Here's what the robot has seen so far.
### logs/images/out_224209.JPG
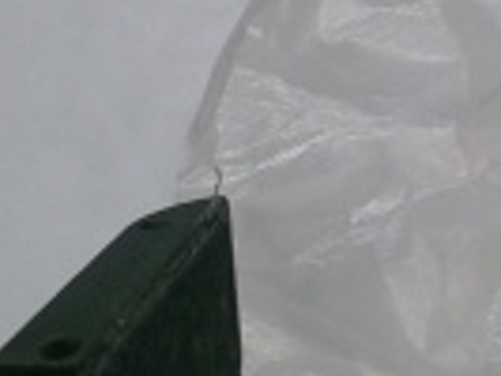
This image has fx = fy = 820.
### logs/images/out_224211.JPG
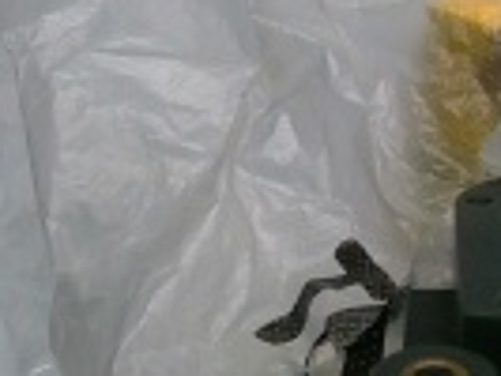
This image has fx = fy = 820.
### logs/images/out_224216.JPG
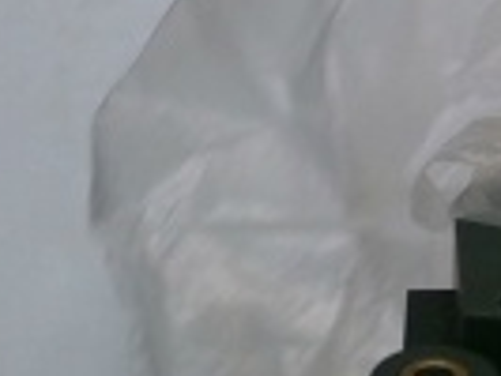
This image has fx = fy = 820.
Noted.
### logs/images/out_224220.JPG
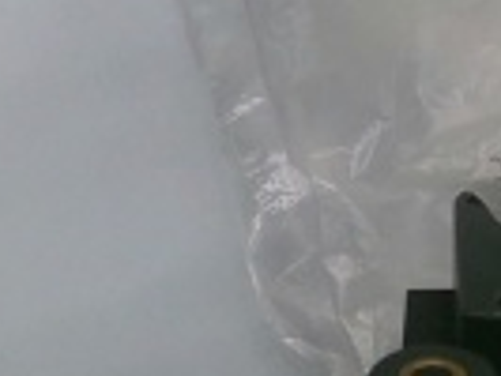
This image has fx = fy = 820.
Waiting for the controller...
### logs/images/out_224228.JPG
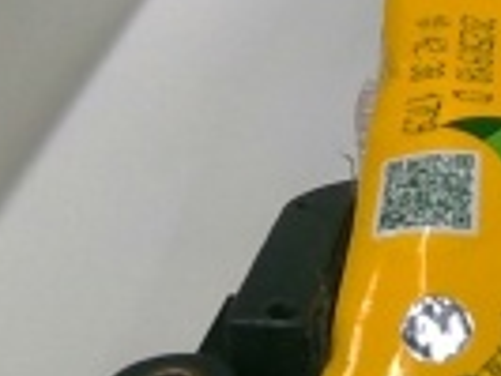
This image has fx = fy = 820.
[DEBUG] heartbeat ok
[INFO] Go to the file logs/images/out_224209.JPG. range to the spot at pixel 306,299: 18.6 centimeters.
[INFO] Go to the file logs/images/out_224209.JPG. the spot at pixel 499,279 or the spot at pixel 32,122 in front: The spot at pixel 499,279.
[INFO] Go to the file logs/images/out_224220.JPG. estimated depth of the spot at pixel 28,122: 15.8 centimeters.
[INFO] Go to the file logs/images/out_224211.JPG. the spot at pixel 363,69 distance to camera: 17.1 centimeters.
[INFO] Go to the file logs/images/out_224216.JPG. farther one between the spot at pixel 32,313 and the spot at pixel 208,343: The spot at pixel 32,313.
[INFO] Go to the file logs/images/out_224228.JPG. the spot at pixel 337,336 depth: 6.5 centimeters.
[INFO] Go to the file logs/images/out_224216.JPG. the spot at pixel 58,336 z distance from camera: 29.0 centimeters.
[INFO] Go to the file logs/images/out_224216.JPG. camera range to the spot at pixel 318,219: 17.8 centimeters.
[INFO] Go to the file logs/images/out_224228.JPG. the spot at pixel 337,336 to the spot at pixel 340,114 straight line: 18.2 centimeters.
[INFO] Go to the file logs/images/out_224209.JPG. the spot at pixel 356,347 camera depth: 18.2 centimeters.
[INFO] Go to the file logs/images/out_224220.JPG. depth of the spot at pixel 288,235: 12.0 centimeters.
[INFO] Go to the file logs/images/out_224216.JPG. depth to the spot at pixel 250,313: 17.7 centimeters.
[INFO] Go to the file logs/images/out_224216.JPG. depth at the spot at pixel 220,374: 17.6 centimeters.
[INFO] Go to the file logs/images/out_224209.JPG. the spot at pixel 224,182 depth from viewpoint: 19.8 centimeters.
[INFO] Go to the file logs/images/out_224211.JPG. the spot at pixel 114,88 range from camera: 18.5 centimeters.
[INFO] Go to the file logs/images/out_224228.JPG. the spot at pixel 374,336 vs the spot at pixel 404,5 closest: The spot at pixel 374,336.
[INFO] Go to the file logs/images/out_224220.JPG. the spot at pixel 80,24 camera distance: 16.6 centimeters.
